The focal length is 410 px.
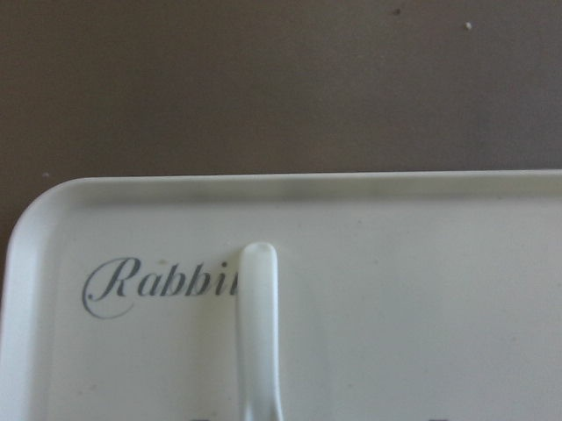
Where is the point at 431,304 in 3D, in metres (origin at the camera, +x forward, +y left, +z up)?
(0.173, -0.064, -0.041)

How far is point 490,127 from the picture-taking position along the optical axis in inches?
7.52

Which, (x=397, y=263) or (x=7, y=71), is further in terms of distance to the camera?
(x=7, y=71)

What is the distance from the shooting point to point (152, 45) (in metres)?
0.205

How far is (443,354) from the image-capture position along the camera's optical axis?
6.65 inches

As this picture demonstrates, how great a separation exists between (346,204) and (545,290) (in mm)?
92

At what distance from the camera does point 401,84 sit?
0.646ft

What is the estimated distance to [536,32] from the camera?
0.201 m

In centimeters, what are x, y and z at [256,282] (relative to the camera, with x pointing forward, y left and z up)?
(17.3, 1.1, -3.1)

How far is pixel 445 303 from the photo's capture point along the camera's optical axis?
0.173 meters

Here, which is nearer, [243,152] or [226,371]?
[226,371]

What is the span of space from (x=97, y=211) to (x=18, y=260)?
0.122 ft

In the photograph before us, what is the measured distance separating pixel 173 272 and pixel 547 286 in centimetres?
16.2

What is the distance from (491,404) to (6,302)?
202 mm

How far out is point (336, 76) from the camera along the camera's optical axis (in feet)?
0.652

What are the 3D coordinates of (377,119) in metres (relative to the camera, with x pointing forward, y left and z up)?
(0.193, -0.045, 0.043)

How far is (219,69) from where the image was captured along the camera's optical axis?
20.1 cm

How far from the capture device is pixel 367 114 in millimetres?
194

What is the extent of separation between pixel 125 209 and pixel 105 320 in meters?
0.049

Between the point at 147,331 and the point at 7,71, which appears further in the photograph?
the point at 7,71

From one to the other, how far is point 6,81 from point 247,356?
0.180 metres
